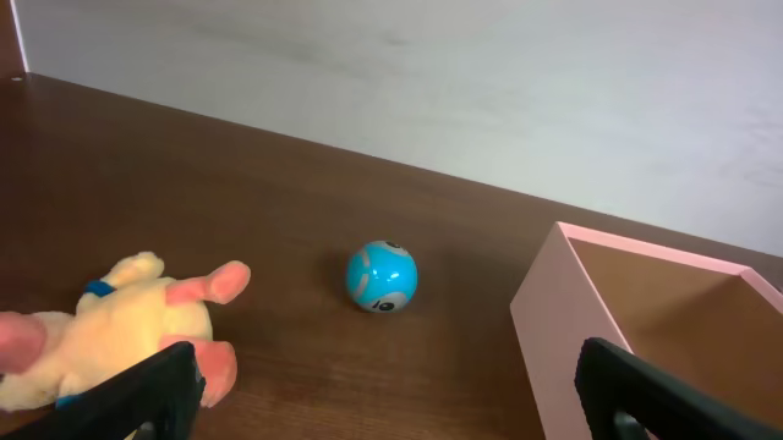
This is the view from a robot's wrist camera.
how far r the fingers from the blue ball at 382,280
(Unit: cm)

21.6

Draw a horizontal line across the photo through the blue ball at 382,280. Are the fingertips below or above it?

below

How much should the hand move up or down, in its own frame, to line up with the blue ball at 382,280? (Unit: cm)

10.6 down

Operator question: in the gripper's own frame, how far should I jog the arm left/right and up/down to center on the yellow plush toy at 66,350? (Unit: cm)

18.0 to the left / 8.7 down

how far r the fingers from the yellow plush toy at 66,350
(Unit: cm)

22.0

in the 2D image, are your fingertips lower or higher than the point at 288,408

higher

